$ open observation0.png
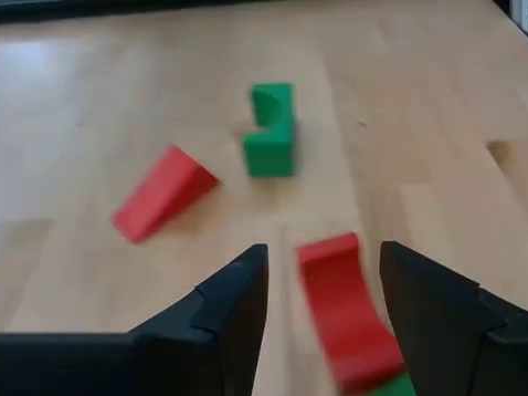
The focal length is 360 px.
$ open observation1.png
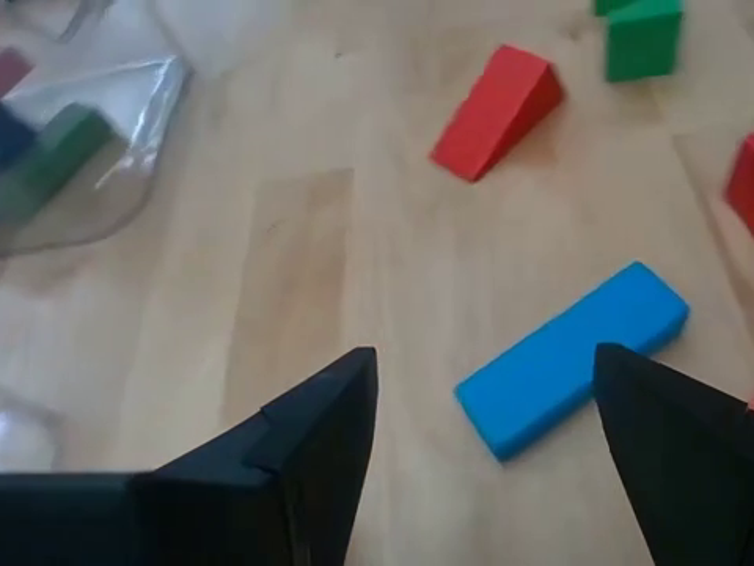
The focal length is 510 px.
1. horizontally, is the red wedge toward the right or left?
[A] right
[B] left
A
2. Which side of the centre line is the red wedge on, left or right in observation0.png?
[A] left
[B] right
A
